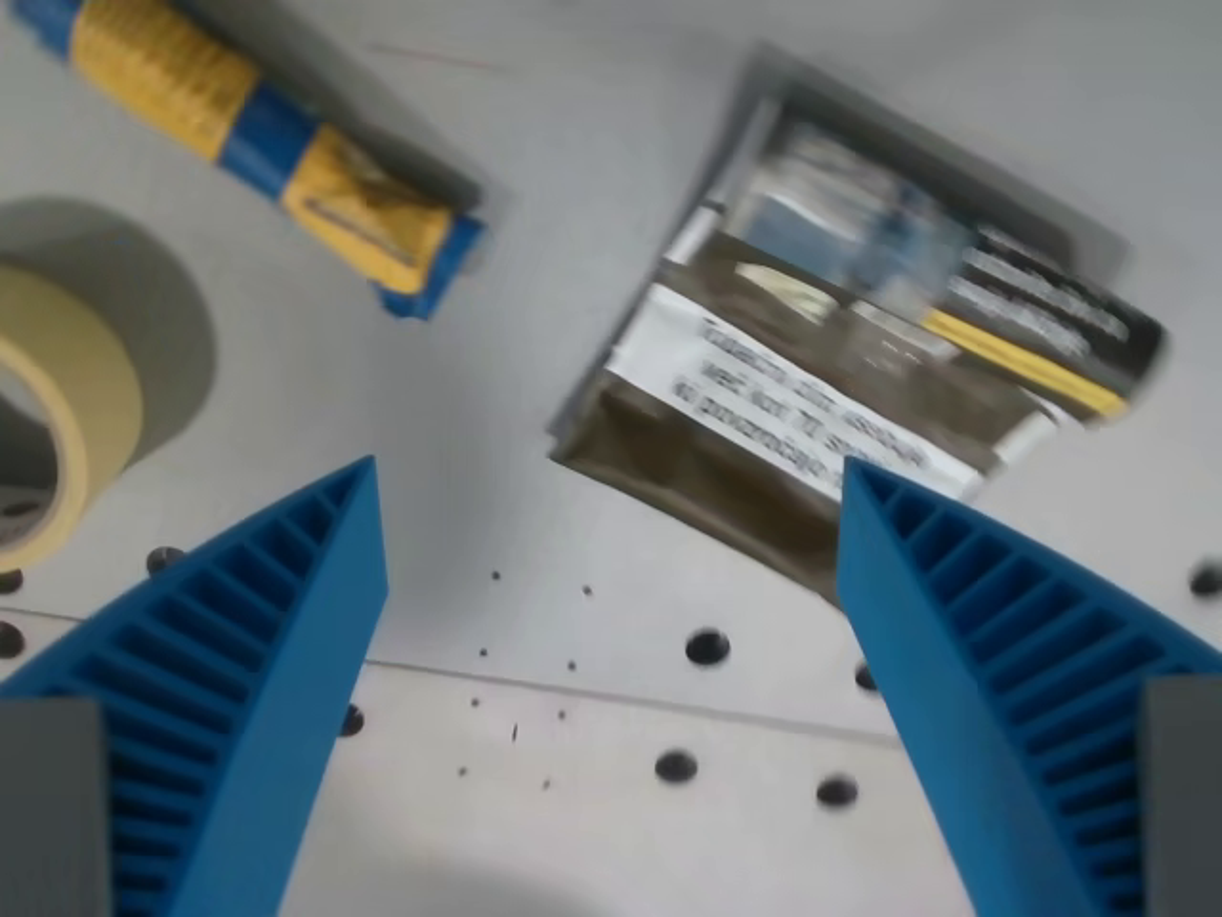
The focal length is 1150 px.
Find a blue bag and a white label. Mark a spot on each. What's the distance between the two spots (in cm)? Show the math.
Blue bag: pixel (268, 134), depth ~ 34.3 cm
White label: pixel (764, 398), depth ~ 40.8 cm
Difference in the image plane ~ 17.2 cm
Depth difference = 40.8 - 34.3 = 6.5 cm
Straight-line distance = sqrt(difference in the image plane**2 + depth difference**2) = sqrt(17.2**2 + 6.5**2) = 18.4 cm
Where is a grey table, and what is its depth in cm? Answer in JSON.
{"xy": [573, 631], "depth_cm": 45.6}
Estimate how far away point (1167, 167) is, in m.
0.381
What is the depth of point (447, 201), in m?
0.384
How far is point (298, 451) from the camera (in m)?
0.422
